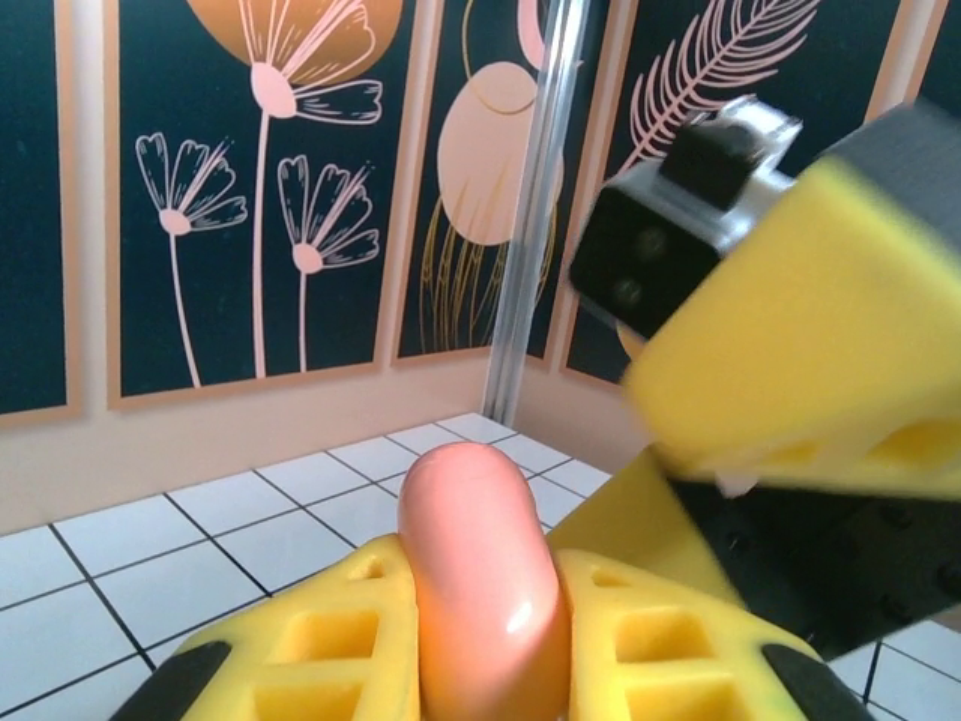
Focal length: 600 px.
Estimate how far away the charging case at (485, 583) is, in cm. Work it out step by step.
Actual size ≈ 1.8 cm
Edges: (418, 593), (557, 574)
Apparent size = √((557 − 418)² + (593 − 574)²) = 140 px
Distance = focal length × actual size ÷ apparent size = 600 × 1.8 ÷ 140 = 7.7 cm
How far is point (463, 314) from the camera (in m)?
0.899
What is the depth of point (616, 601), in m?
0.072
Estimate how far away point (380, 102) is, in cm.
67.7
